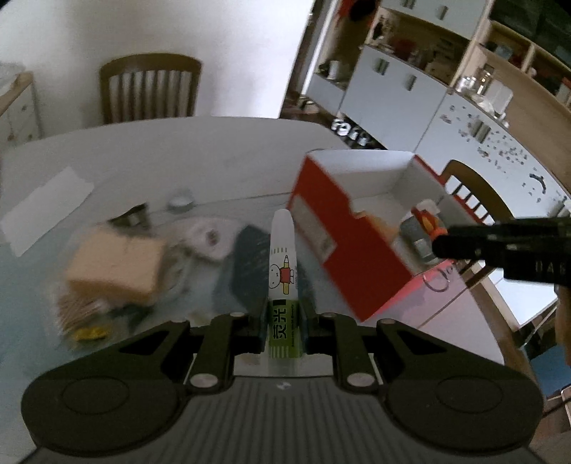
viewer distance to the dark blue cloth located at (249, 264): 0.335 m.
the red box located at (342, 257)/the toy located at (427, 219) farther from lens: The red box.
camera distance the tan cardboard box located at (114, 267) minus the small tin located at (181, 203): -0.133 m.
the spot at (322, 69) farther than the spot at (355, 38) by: 0.404 m.
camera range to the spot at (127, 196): 0.350 m.
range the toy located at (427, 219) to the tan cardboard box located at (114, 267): 0.282 m.
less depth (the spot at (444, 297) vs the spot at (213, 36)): The spot at (444, 297).
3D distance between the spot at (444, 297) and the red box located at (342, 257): 0.223 m.
